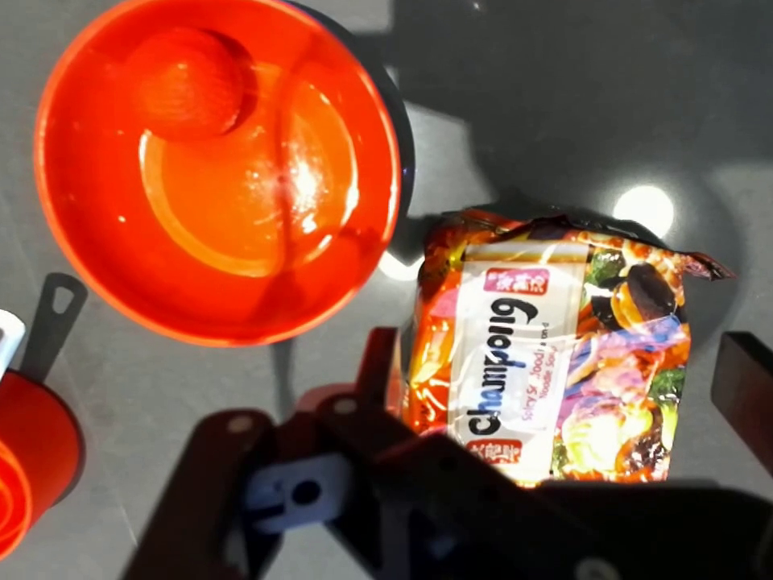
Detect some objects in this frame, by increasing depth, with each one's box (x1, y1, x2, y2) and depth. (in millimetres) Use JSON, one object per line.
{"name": "red ball", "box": [126, 28, 243, 140], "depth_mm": 225}
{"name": "instant noodle packet", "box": [388, 210, 733, 486], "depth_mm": 265}
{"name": "red bowl", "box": [35, 0, 401, 346], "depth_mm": 286}

